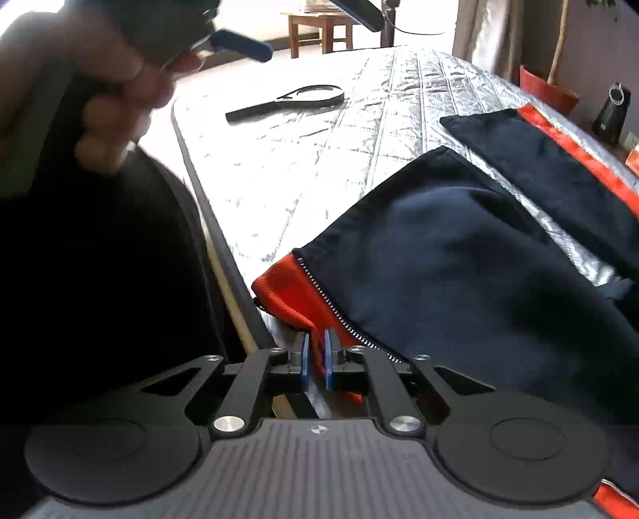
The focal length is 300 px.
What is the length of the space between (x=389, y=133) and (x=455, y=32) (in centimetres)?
107.6

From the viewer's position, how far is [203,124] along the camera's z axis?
329mm

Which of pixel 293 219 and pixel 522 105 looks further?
pixel 522 105

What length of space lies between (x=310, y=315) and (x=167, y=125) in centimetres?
36.0

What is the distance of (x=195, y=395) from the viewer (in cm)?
6.5

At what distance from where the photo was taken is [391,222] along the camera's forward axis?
0.698 ft

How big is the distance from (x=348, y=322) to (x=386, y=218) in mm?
96

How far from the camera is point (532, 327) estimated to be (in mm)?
148

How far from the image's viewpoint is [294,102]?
1.102 feet

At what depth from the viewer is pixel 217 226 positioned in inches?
8.74

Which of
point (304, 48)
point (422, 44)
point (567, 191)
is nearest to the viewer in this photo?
point (567, 191)

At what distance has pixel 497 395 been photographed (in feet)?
0.20

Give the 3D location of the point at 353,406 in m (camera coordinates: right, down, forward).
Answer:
(0.017, 0.071, 0.144)

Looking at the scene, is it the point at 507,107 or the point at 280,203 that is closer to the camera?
the point at 280,203

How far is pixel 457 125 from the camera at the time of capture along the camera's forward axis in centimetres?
30.8

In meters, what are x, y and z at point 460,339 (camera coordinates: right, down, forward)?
(0.076, 0.038, 0.147)

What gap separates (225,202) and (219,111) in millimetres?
200

